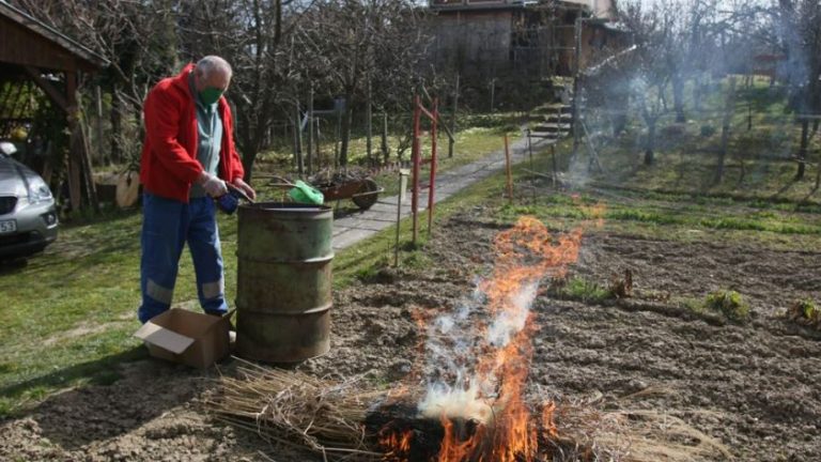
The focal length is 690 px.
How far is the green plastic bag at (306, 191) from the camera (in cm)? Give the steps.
Edge pixels: (292, 185), (324, 202)
True span: about 25.2 cm
Span in pixels = sqrt((324 - 292)^2 + (202 - 185)^2) = 36 px
Distance = focal length * true span / span in pixels = 690 * 25.2 / 36 = 483.0 cm
